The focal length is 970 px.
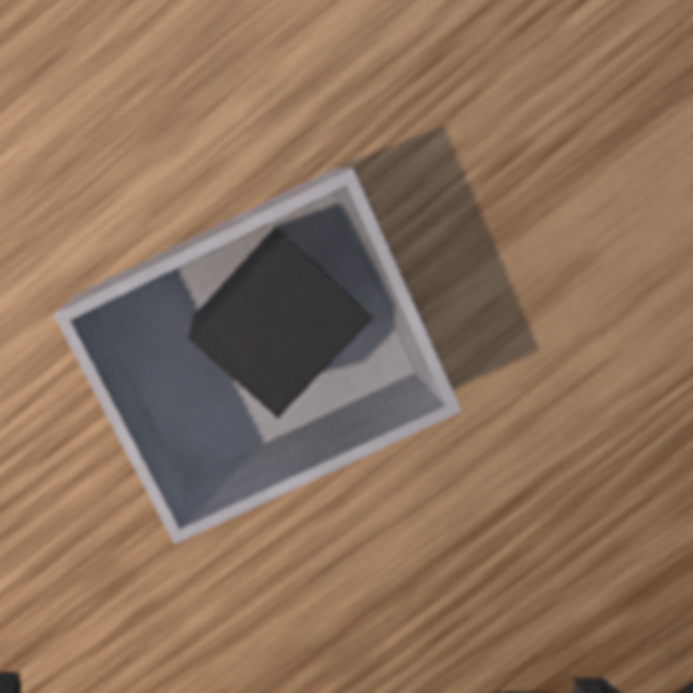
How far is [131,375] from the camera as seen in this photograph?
495mm

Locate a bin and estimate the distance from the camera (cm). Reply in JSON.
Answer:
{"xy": [204, 414], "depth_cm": 50.4}

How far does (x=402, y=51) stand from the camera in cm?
48.8

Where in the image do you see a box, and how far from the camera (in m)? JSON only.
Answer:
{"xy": [276, 322], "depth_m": 0.428}

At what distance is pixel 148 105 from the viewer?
0.48 metres

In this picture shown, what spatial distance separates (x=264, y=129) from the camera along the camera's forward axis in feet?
1.59

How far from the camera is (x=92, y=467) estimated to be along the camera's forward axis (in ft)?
1.66

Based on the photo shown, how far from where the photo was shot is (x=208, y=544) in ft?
1.71

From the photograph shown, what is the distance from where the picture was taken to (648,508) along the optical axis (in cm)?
54.9
